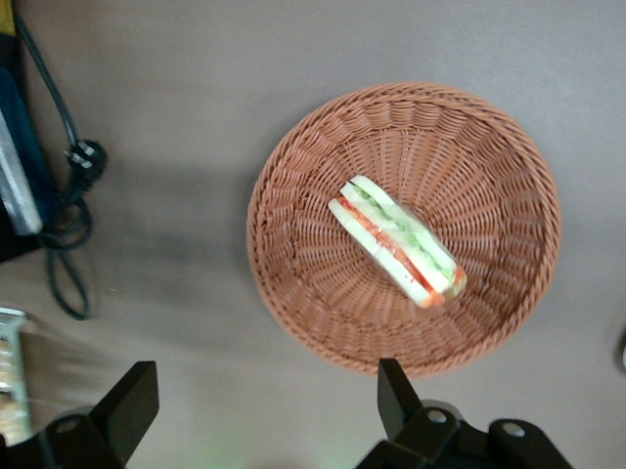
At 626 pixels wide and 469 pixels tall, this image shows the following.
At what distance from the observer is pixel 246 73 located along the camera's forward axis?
0.377 metres

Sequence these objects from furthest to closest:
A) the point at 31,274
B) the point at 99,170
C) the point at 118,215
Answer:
the point at 31,274
the point at 118,215
the point at 99,170

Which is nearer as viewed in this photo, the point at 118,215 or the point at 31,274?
the point at 118,215

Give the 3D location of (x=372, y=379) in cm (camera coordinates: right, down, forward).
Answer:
(7.1, 17.6, 47.4)

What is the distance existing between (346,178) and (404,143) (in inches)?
2.60

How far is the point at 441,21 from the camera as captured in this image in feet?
1.131

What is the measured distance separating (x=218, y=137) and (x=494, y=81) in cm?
27.8

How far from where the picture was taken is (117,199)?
0.435 metres

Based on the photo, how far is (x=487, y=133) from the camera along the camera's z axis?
1.093ft

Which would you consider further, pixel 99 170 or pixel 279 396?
pixel 279 396

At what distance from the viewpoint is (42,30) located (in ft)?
1.267

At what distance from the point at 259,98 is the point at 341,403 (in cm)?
38.2

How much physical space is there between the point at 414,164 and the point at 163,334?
0.371 m

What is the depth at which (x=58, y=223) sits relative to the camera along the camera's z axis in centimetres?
44.6

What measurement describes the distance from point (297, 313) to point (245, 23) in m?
0.295

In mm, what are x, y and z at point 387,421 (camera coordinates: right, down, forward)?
(25, 64, 132)

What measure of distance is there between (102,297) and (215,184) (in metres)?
0.219

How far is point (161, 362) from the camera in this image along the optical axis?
50.2 centimetres

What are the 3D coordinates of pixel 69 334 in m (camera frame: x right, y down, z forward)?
(-0.328, 0.127, 0.504)

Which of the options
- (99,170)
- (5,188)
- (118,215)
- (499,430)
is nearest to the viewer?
(499,430)

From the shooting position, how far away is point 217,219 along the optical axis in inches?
16.91

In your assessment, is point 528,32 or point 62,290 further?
point 62,290

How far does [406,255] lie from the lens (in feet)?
1.007
